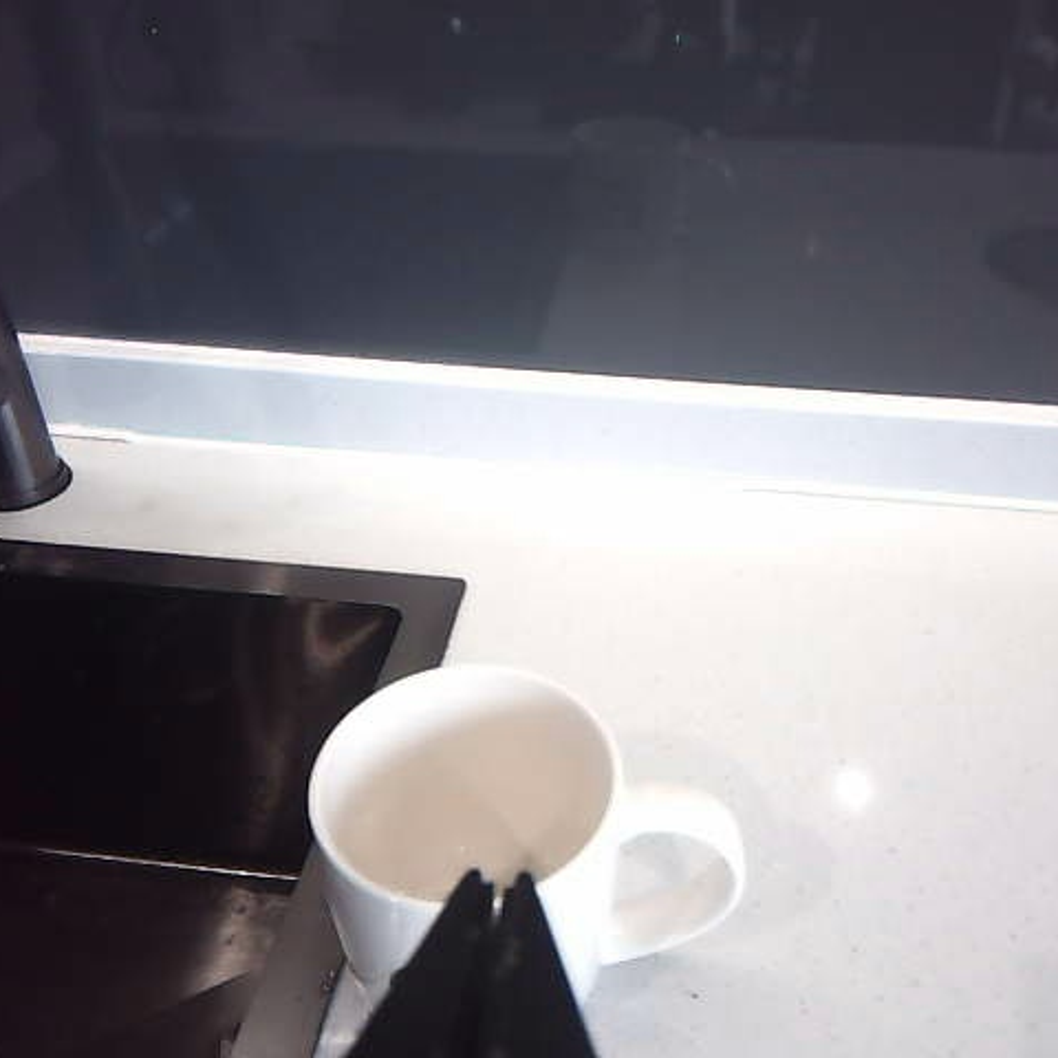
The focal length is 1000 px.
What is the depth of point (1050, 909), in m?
0.353
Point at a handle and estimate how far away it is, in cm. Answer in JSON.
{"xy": [651, 924], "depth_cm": 33.0}
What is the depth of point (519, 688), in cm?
30.6
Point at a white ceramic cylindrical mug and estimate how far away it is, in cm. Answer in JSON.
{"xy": [468, 765], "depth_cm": 31.9}
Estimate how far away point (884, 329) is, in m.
0.526
